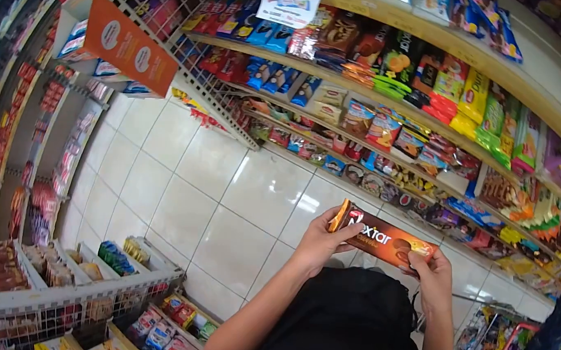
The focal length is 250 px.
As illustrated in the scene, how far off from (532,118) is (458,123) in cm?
21.0

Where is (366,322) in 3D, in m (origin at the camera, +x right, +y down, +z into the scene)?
(0.138, 0.246, 0.352)

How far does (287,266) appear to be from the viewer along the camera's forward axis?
0.360 m

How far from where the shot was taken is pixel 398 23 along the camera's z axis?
26.5 cm

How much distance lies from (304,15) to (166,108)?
1.567 metres

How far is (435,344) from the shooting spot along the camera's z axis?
0.270 meters

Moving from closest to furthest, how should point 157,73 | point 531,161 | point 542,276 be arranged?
1. point 531,161
2. point 157,73
3. point 542,276

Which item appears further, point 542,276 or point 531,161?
point 542,276

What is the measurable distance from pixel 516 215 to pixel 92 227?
235.6 cm

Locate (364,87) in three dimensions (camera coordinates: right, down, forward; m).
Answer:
(0.160, -0.177, 0.459)

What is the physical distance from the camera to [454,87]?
0.348 m

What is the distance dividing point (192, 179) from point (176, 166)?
15.2cm

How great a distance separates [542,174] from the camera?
10.65 inches

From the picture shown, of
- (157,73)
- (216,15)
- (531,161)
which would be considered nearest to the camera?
(531,161)

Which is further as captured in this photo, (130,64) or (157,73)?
(157,73)

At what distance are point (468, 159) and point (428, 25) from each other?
50.4cm

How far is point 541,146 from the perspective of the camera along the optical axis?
0.288m

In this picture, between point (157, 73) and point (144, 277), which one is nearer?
point (157, 73)

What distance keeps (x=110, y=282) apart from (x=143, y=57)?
873mm

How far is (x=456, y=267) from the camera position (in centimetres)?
103.1

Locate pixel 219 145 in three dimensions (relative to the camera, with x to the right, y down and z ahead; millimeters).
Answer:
(-369, -180, 1482)

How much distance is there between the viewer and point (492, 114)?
0.336 meters

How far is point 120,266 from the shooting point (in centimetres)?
102.9
